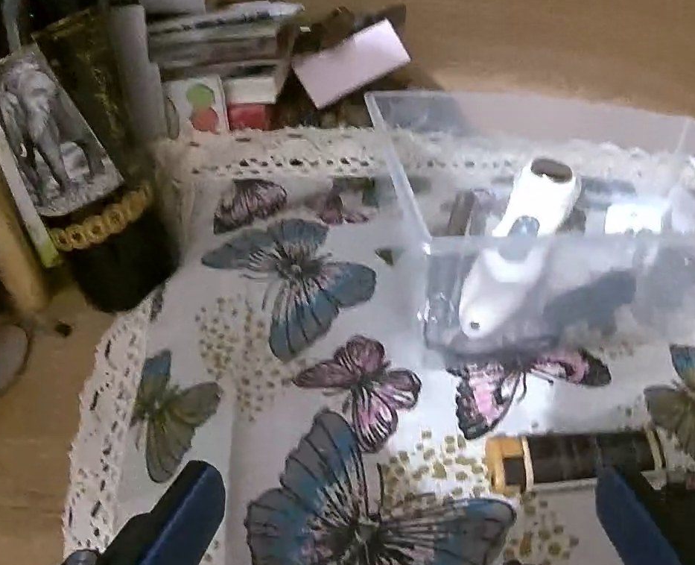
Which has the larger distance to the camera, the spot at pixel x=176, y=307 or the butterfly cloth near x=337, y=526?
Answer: spot at pixel x=176, y=307
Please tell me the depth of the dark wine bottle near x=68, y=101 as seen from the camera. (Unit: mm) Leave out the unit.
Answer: 167
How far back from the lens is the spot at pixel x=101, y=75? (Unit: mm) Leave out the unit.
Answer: 177
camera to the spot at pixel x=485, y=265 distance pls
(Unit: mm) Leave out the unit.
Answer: 154
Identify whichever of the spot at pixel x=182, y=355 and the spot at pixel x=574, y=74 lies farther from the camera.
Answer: spot at pixel x=574, y=74
